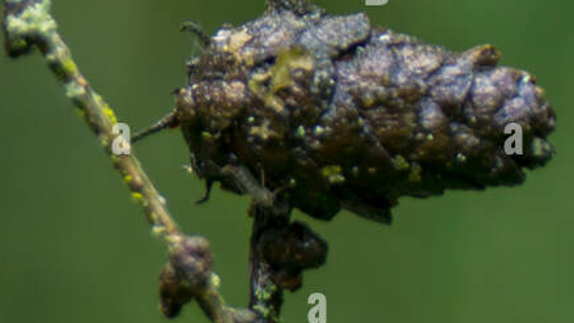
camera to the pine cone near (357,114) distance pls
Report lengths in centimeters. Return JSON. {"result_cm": 23.8}
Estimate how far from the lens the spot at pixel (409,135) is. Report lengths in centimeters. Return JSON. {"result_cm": 23.8}
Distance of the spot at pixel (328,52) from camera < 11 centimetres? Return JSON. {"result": false}
